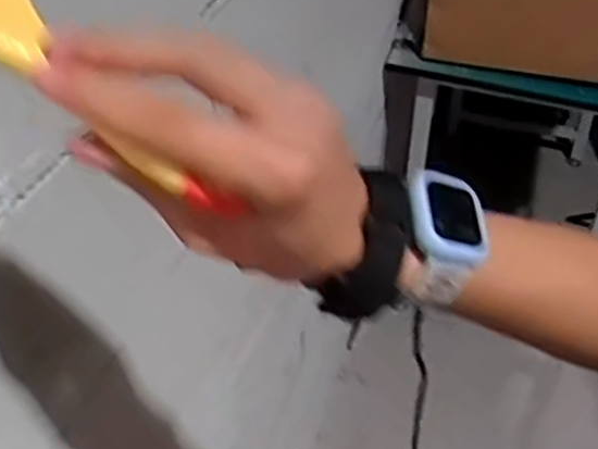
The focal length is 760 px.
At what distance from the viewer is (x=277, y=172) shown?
0.260 m

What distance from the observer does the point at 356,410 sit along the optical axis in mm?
1731

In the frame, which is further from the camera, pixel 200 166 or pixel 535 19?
pixel 535 19

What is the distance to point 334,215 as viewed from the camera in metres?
0.296

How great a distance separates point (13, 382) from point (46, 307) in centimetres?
4.8

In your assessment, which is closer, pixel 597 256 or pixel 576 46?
pixel 597 256

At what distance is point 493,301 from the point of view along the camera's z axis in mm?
366

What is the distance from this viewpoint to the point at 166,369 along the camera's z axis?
1.591m

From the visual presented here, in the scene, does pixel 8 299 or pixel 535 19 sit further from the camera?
pixel 535 19

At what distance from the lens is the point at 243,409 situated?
1.613 m

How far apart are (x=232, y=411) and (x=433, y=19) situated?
2.873ft

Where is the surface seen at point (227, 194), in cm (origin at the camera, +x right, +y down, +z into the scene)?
(-2.4, -1.1, 26.7)

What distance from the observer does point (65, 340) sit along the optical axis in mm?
547

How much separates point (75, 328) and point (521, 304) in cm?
32.1

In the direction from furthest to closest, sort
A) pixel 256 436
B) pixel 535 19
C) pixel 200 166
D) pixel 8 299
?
pixel 256 436 → pixel 535 19 → pixel 8 299 → pixel 200 166

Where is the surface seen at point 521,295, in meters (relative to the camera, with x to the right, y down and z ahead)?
(0.107, 0.034, 0.363)

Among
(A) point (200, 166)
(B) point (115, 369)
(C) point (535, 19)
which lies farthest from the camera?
(C) point (535, 19)

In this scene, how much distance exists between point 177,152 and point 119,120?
22 millimetres

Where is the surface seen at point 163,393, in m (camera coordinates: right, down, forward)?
(-0.260, 0.327, 1.571)

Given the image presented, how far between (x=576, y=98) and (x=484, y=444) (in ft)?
2.613

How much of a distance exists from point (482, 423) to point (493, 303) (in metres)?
1.442

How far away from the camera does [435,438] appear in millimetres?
1711

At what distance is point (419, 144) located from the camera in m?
1.619
